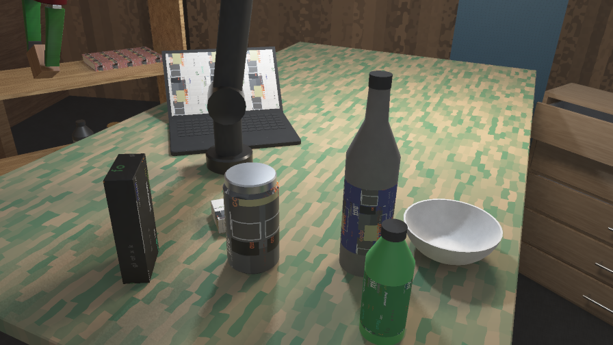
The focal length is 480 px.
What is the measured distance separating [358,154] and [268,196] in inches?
5.39

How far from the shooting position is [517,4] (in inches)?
81.05

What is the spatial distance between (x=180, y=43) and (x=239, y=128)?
0.82 meters

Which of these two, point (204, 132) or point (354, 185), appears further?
point (204, 132)

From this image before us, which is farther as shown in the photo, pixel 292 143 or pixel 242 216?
pixel 292 143

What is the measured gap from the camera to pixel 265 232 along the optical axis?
0.69 m

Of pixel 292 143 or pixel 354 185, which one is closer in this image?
pixel 354 185

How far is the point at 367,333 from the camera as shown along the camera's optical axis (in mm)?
610

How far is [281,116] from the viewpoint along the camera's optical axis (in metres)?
1.29

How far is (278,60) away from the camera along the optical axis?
1.86 metres

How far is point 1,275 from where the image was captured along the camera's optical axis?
27.95 inches

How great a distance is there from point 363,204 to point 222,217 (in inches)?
10.47

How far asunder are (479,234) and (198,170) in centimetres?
57.3

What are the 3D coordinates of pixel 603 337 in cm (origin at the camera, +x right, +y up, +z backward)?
(115.1, -64.0, -186.5)

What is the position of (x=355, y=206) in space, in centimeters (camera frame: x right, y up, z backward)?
(6.9, -4.8, -67.6)

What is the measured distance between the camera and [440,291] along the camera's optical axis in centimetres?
70.1

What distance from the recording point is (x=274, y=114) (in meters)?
1.29
